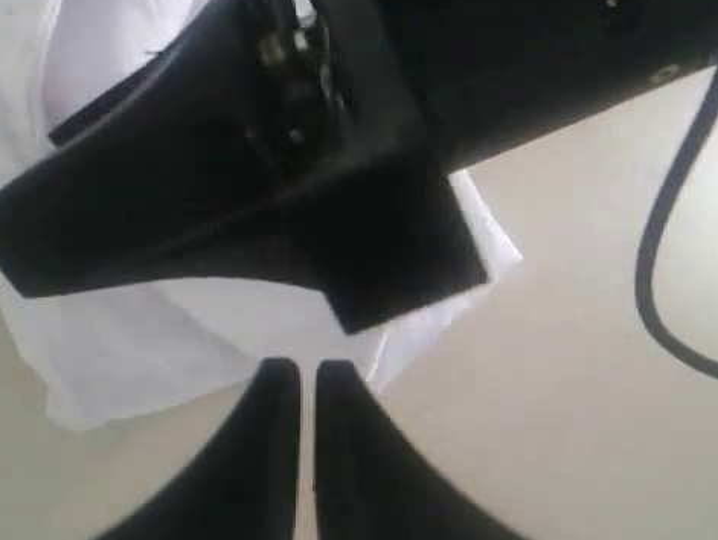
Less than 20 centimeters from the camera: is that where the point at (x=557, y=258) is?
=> No.
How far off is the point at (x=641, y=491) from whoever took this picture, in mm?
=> It's 375 millimeters away.
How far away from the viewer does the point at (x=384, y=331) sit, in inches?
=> I'd estimate 13.6 inches.
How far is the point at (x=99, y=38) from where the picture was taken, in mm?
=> Somewhere near 326 millimeters.
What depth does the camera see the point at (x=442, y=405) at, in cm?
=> 34.6 centimeters or so.
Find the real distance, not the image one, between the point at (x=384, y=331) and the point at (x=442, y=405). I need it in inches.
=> The distance is about 1.7 inches.
